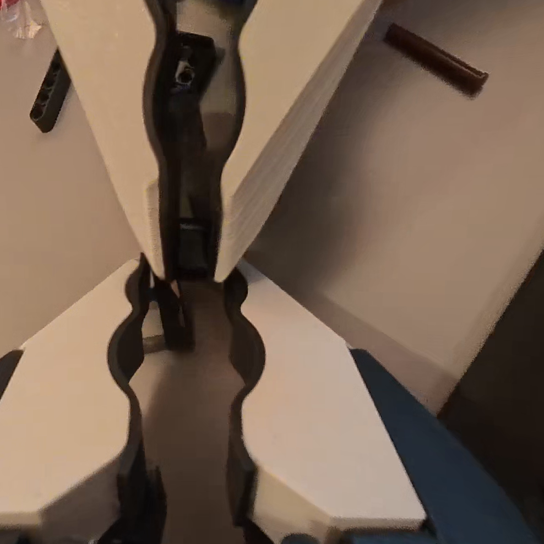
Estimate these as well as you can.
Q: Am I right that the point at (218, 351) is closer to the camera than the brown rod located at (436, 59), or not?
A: yes
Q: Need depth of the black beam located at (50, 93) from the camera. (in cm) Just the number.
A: 18.1
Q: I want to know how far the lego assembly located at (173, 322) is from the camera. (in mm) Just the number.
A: 145
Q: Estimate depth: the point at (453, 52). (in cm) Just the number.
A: 18.0
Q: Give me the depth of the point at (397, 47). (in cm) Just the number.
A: 18.3
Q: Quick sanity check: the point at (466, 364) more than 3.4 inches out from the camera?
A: yes
